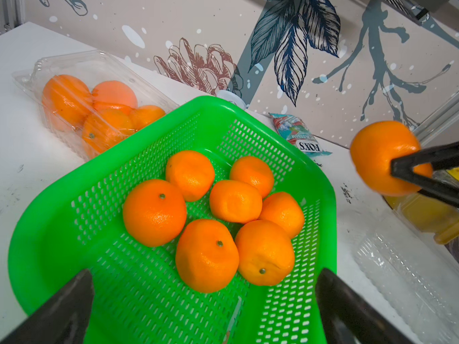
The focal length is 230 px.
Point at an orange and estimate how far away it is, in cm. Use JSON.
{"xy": [207, 252], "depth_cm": 24.6}
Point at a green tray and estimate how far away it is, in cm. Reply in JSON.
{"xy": [151, 317], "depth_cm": 23.7}
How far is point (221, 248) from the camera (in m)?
0.256
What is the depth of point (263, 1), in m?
0.544
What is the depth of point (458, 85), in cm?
66.7
